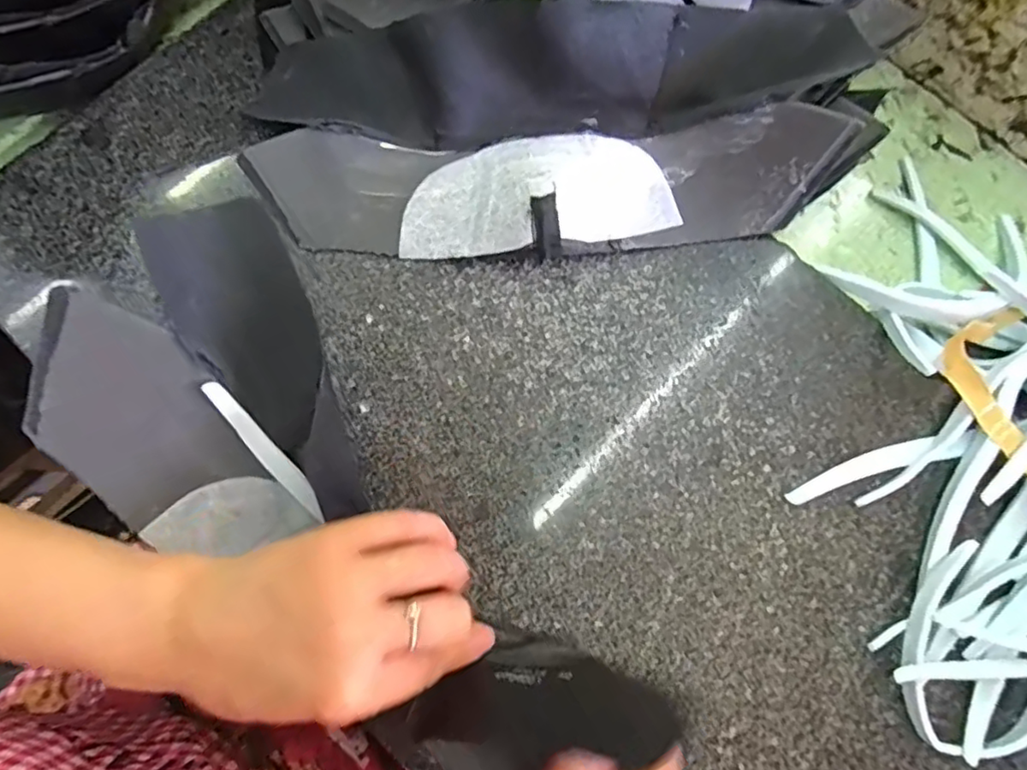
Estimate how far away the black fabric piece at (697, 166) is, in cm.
31.7
